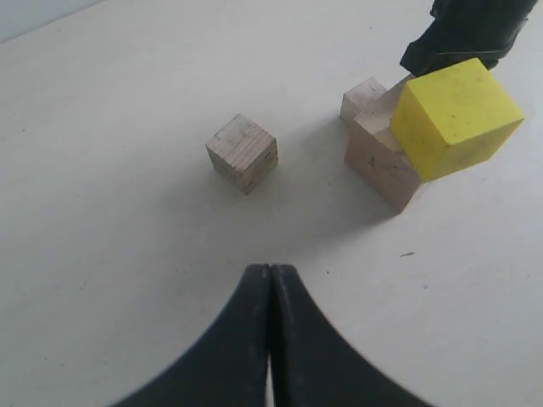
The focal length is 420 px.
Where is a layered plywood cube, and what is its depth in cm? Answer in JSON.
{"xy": [243, 153], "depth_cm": 39.6}
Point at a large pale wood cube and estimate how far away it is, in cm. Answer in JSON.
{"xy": [382, 161], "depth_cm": 37.9}
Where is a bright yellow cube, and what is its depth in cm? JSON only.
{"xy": [454, 114], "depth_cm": 28.6}
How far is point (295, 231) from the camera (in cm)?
41.0
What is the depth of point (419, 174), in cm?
33.5
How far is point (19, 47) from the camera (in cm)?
53.8
